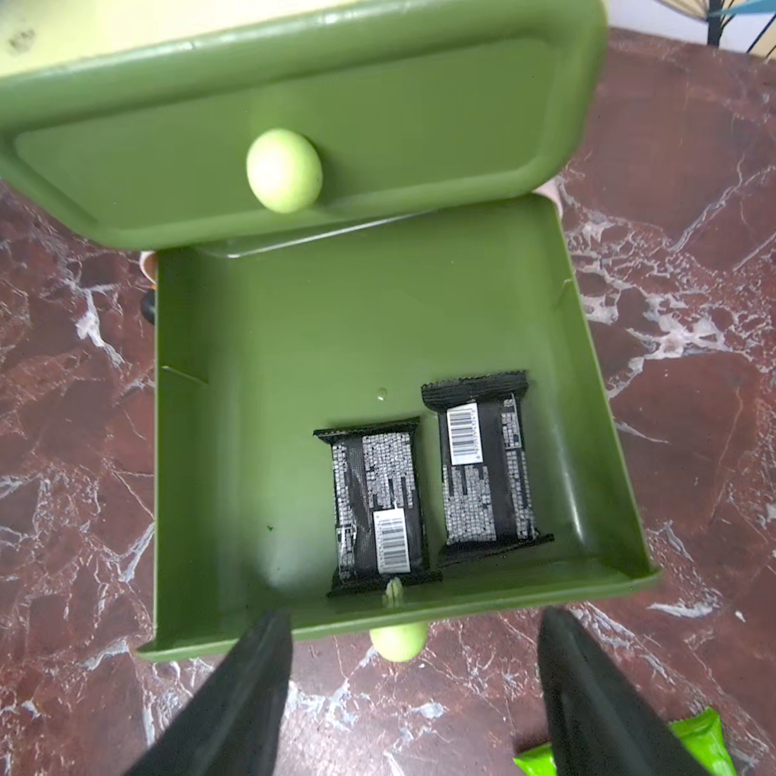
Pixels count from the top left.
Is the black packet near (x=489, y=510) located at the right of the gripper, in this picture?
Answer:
yep
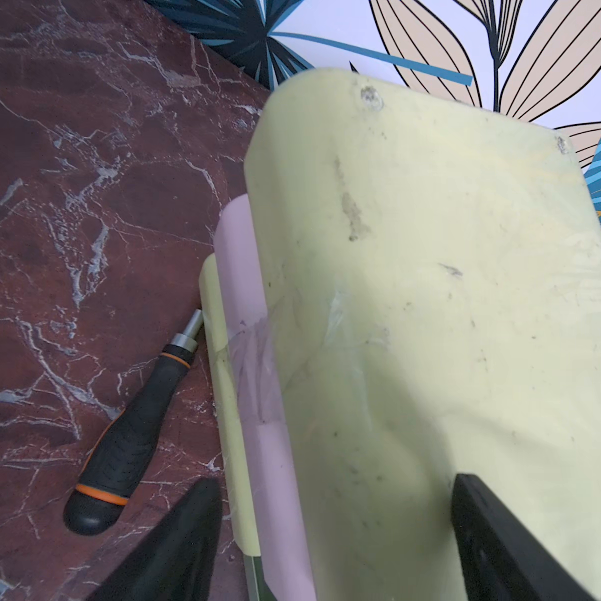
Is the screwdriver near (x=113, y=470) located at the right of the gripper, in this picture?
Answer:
nope
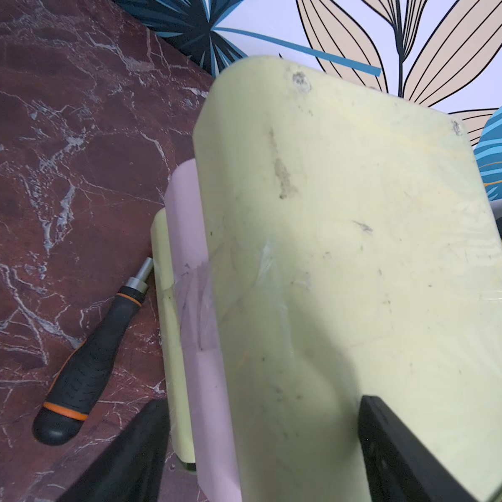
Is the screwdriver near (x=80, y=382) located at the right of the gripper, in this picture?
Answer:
nope
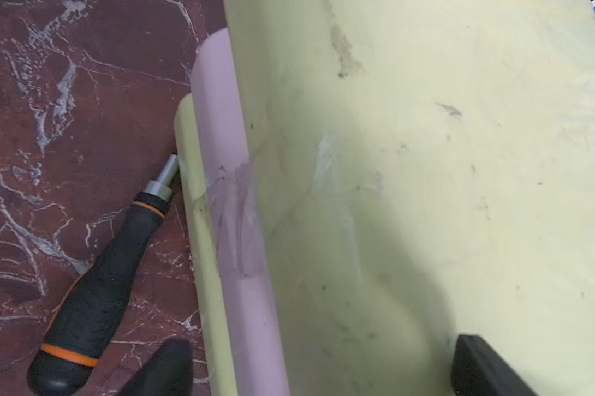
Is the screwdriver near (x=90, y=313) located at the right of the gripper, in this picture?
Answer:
nope
